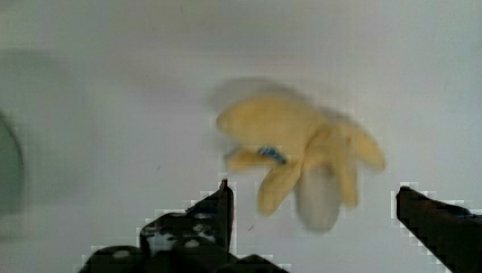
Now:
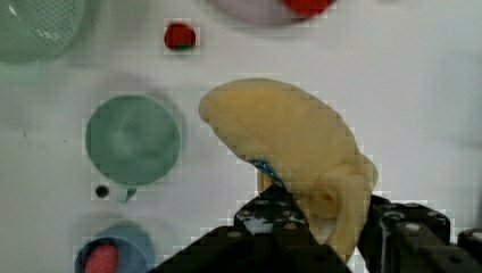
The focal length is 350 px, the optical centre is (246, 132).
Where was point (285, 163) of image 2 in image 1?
moved
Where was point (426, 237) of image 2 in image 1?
on the gripper
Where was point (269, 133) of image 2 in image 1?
moved
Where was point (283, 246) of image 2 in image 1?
on the gripper
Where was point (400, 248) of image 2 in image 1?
on the gripper
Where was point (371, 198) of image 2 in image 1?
on the gripper
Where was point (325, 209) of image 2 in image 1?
moved
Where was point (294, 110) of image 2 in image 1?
moved
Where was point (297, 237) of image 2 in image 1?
on the gripper
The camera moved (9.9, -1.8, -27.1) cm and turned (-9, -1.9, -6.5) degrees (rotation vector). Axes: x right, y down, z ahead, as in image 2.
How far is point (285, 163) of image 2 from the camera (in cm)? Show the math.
In image 1: it moved, so can't triangulate
Estimated depth ≈ 15.0 cm
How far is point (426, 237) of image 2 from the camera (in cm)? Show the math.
In image 1: it moves with the camera, so can't triangulate
Estimated depth ≈ 10.9 cm
